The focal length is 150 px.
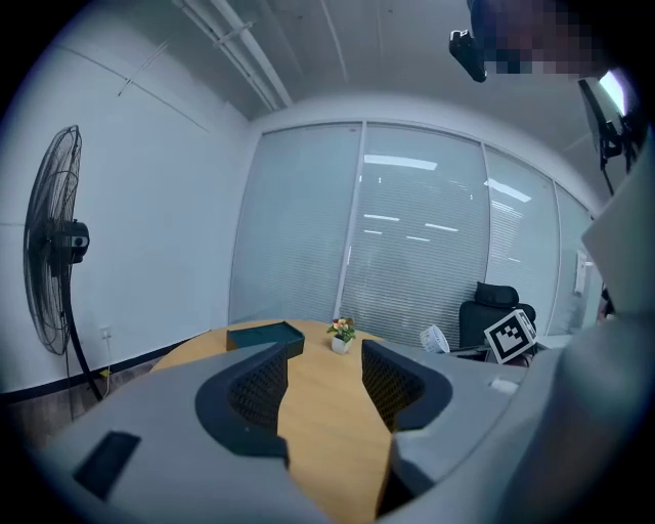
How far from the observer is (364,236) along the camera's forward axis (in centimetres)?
111.9

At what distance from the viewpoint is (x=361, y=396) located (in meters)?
0.369

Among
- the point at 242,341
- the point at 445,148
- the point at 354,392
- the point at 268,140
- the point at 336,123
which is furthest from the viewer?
the point at 268,140

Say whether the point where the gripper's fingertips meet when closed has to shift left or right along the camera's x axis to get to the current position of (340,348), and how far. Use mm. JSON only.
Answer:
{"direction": "right", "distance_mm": 43}

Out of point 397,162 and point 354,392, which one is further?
point 397,162

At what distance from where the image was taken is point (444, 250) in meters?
0.976

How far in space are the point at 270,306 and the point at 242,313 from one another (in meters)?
0.380

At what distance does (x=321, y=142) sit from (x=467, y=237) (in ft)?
4.784

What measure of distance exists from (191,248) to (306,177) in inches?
46.26

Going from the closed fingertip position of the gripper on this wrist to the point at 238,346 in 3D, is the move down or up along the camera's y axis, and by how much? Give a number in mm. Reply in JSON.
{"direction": "down", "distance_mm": 209}

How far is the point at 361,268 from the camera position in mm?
1123

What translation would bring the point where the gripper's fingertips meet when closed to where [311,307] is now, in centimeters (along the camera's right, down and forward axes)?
(-13.8, 30.2, 110.1)

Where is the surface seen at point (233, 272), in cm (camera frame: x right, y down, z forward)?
(-94.8, 9.5, 142.1)

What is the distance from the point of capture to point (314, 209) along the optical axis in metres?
1.209

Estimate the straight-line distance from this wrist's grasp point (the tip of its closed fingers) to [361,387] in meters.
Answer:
0.466

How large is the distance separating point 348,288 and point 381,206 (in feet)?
2.187

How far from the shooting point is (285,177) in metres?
1.282

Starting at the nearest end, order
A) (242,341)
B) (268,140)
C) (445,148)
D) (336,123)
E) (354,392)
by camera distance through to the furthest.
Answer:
1. (354,392)
2. (242,341)
3. (445,148)
4. (336,123)
5. (268,140)

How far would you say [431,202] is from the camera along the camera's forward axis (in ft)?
3.265

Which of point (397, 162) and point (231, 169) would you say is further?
point (231, 169)

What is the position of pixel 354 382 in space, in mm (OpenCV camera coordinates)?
(88, 392, 432)

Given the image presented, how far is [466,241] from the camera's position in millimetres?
931

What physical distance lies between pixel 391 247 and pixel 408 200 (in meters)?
0.389

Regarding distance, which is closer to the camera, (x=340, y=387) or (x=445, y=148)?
(x=340, y=387)

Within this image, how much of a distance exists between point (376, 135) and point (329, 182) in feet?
2.015

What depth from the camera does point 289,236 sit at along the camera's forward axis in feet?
4.146

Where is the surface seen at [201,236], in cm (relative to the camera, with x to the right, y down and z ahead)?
(-114.0, -23.9, 115.5)
